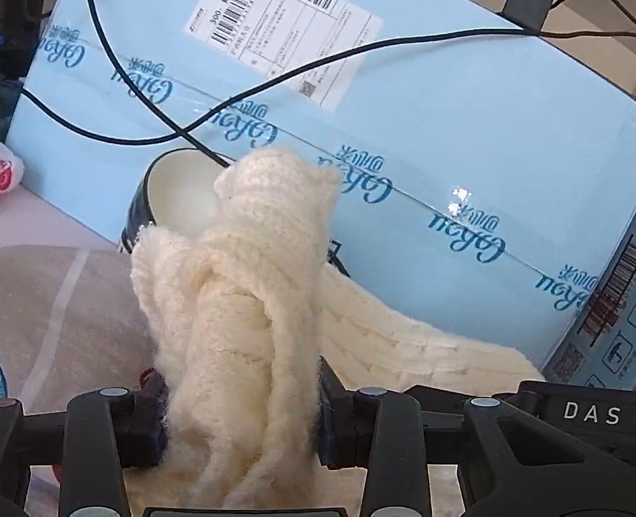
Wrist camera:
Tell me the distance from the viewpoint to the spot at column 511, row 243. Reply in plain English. The spot at column 511, row 243 sits about 33.2 centimeters away.
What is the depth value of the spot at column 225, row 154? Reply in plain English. The spot at column 225, row 154 sits about 35.5 centimeters away.
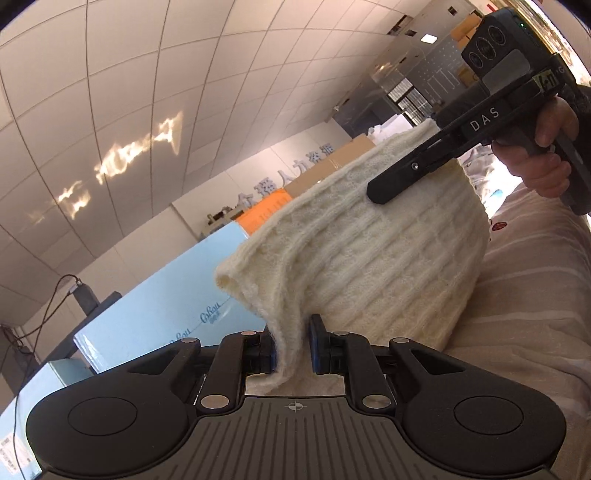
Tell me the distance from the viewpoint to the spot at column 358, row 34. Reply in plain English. The spot at column 358, row 34 sits about 307.2 centimeters away.
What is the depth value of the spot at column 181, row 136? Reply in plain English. The spot at column 181, row 136 sits about 284.1 centimeters away.
